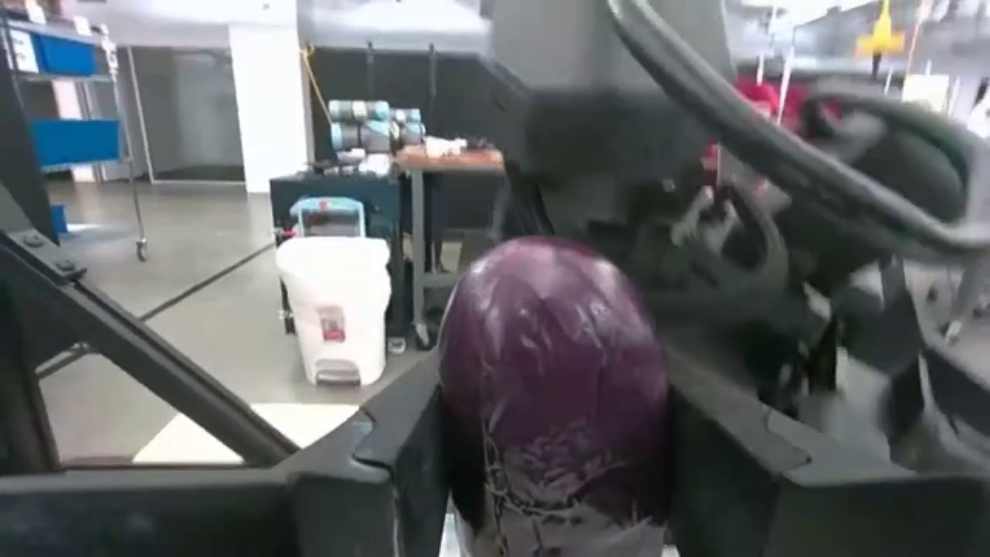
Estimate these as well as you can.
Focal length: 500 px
I'd like the distance from the camera to the slim dark purple toy eggplant located at column 556, row 393.
A: 145 mm
B: 76 mm
B
